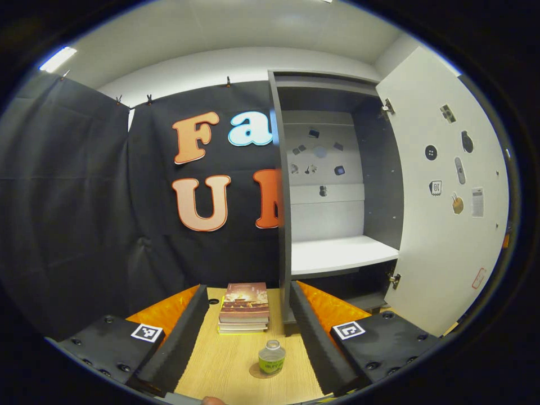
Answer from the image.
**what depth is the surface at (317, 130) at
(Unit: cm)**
70.2 cm, roughly.

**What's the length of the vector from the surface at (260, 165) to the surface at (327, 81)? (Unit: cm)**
Close to 55.4 cm.

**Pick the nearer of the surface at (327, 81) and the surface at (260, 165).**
That would be the surface at (327, 81).

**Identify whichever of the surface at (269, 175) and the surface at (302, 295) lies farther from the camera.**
My answer is the surface at (269, 175).

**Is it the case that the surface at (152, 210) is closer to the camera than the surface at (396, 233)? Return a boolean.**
false

